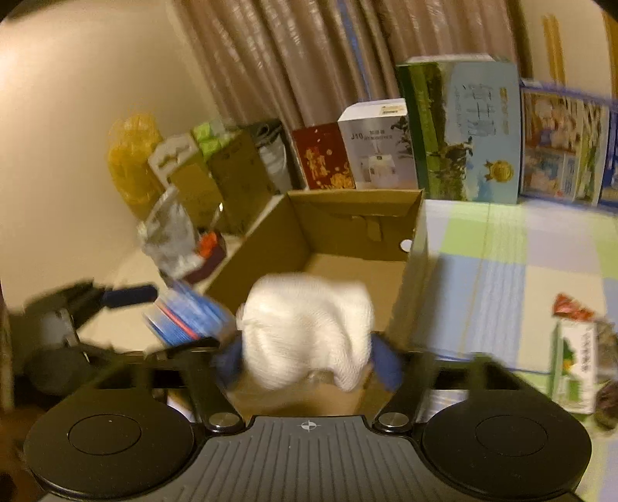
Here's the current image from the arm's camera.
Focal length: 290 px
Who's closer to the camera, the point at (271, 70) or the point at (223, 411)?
the point at (223, 411)

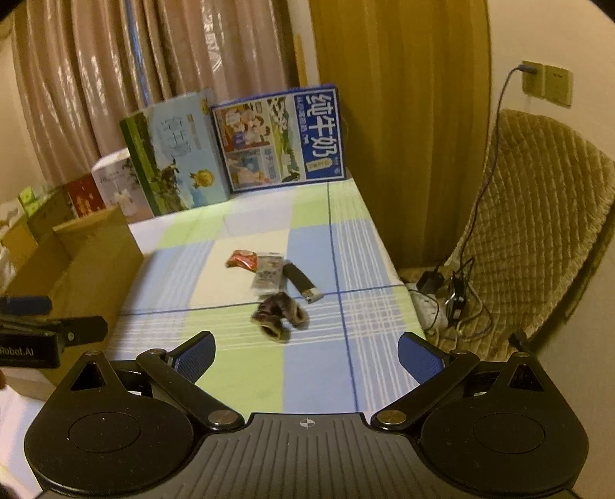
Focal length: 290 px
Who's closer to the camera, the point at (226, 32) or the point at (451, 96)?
the point at (451, 96)

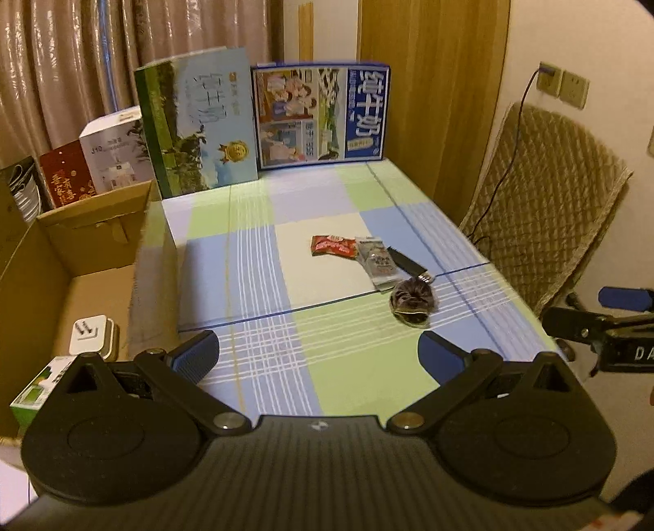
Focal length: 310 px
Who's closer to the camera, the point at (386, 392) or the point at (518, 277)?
the point at (386, 392)

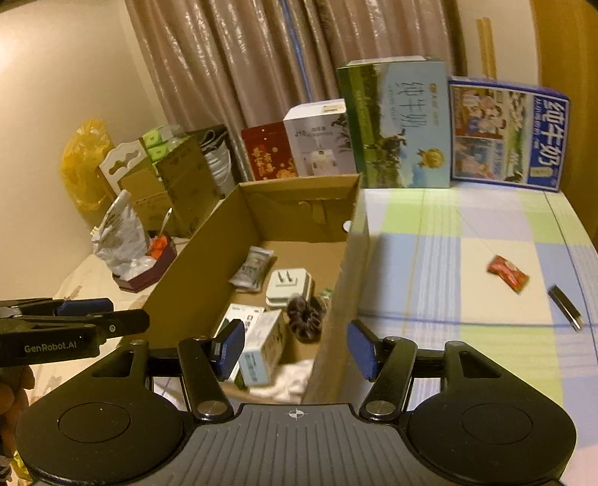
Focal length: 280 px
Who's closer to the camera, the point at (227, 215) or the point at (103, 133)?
the point at (227, 215)

